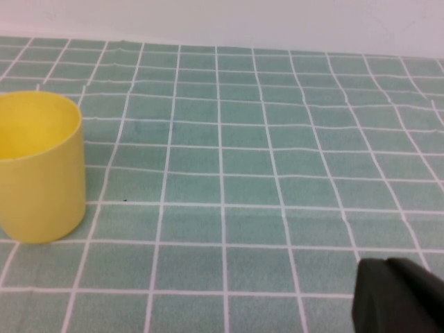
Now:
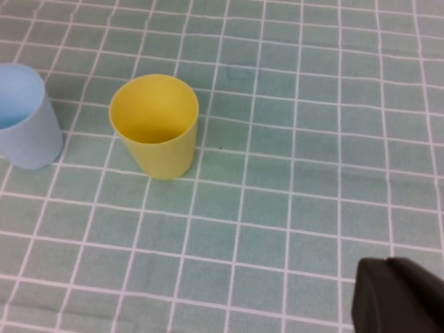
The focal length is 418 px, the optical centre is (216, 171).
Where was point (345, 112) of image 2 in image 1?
[279, 155]
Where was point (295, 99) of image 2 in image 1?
[219, 147]
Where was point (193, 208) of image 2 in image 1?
[81, 278]
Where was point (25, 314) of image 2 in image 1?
out of view
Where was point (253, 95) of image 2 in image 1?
[168, 145]
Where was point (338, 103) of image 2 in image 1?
[269, 148]
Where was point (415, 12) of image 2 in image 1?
[333, 72]
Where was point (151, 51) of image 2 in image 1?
hidden
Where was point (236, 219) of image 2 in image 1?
[147, 287]
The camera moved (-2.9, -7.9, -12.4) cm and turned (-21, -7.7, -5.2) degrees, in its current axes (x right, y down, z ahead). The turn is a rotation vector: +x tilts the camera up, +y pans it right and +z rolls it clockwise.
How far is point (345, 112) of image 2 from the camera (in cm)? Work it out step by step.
Match in image 1: (279, 155)
Lens distortion: small
Without the rotation = (279, 155) rotated by (21, 7.7, 5.2) degrees = (356, -2)
Parallax in y = -2 - 112 = -114 px
Pixels from centre = -2 - 171 = -173 px
Depth = (focal length · move down - pixels from centre · move ahead) / parallax = (418 · (-7.9) - (-173) · (-12.4)) / (-114) = (-3302.2 - 2145.2) / (-114) = -5447.4 / (-114) = 47.8 cm
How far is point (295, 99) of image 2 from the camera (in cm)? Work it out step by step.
Match in image 1: (219, 147)
Lens distortion: small
Without the rotation = (219, 147) rotated by (21, 7.7, 5.2) degrees = (289, -16)
Parallax in y = -16 - 99 = -115 px
Pixels from centre = -16 - 171 = -187 px
Depth = (focal length · move down - pixels from centre · move ahead) / parallax = (418 · (-7.9) - (-187) · (-12.4)) / (-115) = (-3302.2 - 2318.8) / (-115) = -5621 / (-115) = 48.9 cm
